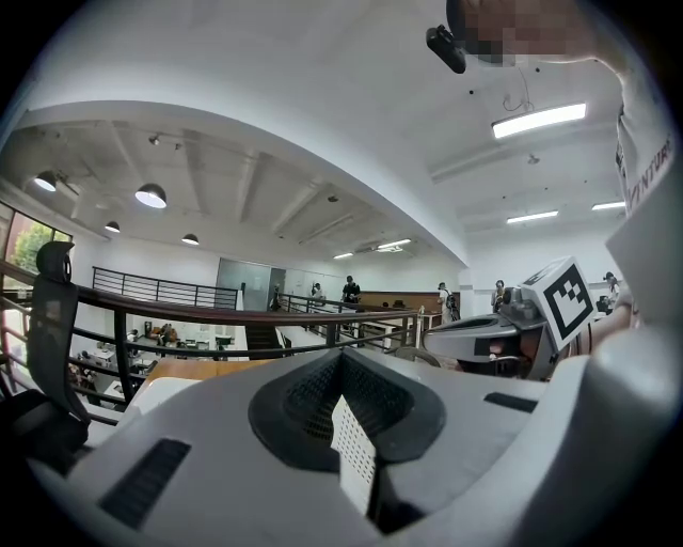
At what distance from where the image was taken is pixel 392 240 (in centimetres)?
571.0

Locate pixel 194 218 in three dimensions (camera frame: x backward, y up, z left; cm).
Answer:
(-471.6, 202.2, 542.6)

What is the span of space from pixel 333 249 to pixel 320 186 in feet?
12.603

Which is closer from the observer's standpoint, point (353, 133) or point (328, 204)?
point (353, 133)

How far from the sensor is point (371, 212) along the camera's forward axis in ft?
14.424

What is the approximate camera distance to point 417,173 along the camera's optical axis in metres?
2.283

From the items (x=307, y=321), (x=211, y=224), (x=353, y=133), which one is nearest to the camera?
(x=307, y=321)

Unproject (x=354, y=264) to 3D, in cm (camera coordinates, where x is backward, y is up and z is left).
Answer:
(-698.3, 33.6, -69.0)

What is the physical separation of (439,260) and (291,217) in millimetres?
5170

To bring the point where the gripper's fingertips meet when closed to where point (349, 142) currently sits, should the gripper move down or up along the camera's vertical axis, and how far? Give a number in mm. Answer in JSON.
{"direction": "up", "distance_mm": 1325}

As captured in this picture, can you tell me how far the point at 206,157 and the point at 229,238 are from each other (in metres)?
3.575

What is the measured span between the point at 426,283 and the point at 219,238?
780.2 centimetres

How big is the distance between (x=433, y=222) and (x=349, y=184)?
1805 millimetres

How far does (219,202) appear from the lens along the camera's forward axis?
431.3 centimetres

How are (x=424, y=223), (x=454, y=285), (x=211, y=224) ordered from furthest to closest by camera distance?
(x=211, y=224), (x=454, y=285), (x=424, y=223)

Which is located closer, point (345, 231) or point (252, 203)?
point (252, 203)

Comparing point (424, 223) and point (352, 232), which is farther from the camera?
point (352, 232)

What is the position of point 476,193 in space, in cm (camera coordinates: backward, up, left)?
(-275.6, 175.3, -307.7)

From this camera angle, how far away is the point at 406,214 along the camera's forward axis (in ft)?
5.883

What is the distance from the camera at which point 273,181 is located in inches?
140.61

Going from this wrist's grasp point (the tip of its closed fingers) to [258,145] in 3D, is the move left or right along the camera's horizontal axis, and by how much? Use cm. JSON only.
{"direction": "left", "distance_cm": 59.7}

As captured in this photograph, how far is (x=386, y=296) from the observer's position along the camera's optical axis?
5894 millimetres

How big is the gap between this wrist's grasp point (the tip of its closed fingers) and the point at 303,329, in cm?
461.1

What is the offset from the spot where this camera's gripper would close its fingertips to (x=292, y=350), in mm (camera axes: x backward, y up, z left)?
(-851, -456, 305)

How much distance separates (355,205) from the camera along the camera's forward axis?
4.215m

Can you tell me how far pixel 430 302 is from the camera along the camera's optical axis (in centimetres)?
489.3

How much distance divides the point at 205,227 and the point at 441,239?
24.263ft
